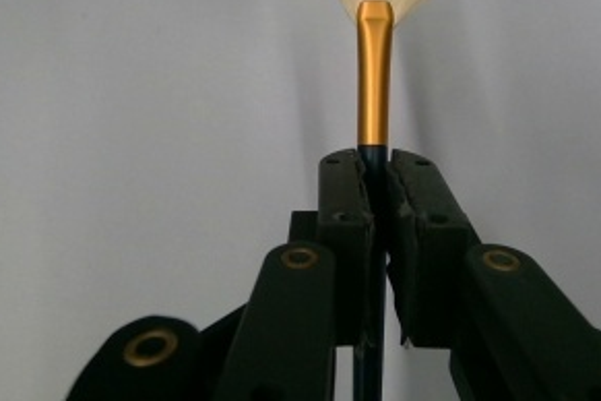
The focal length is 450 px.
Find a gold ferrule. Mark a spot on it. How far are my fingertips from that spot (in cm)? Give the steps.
Where the fingertips would meet: pixel (363, 179), depth ≈ 11.2 cm
Gold ferrule: pixel (374, 19), depth ≈ 8.8 cm
Ahead = object depth − fingertip depth = 8.8 − 11.2 = -2.4 cm
Right of the fingertips ≈ 0.0 cm
Down from the fingertips ≈ -3.3 cm
Straight-line distance = √(ahead² + right² + down²) = √((-2.4)² + 0.0² + (-3.3)²) = 4.1 cm
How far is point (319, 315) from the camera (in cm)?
5.5
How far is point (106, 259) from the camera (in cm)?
14.8
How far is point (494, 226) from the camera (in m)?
0.14
